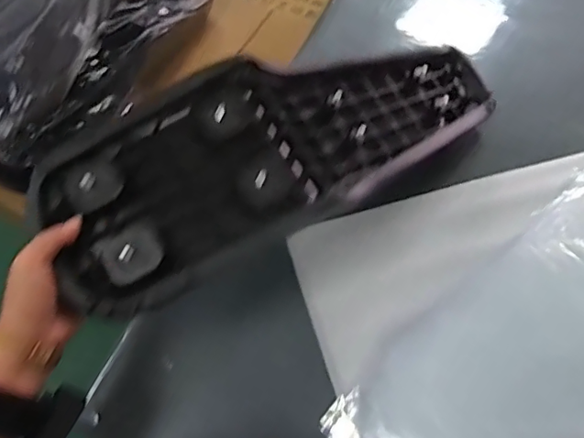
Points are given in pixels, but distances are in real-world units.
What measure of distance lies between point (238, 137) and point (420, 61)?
0.310 meters

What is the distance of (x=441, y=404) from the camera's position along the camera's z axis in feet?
1.962

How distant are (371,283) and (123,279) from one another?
0.314 m

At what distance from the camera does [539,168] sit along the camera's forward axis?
2.330 feet

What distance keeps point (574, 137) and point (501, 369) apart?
346mm

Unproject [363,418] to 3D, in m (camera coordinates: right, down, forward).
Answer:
(0.081, 0.225, 0.588)

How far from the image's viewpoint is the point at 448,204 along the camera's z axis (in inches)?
27.32

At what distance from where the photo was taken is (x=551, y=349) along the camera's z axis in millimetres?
617

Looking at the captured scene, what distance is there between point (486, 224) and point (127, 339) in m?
0.477

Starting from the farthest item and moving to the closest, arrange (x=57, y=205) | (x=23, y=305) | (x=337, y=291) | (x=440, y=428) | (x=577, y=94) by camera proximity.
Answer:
(x=577, y=94)
(x=337, y=291)
(x=440, y=428)
(x=57, y=205)
(x=23, y=305)

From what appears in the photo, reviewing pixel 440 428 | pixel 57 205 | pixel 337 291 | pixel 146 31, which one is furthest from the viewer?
pixel 146 31

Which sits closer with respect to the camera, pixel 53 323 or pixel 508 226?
pixel 53 323

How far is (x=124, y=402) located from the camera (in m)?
0.620

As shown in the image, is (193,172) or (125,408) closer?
(193,172)

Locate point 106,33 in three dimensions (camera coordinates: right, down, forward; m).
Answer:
(-0.356, -0.357, 1.009)

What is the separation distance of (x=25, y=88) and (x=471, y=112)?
2.131 feet

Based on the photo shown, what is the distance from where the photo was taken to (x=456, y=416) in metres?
0.592

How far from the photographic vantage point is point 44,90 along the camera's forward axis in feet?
2.676

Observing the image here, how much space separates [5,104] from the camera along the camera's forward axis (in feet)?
2.552

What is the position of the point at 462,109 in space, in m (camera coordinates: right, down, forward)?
(0.232, -0.149, 0.706)

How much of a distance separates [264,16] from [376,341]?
0.848m

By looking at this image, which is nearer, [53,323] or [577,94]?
[53,323]

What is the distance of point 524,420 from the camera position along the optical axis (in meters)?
0.591
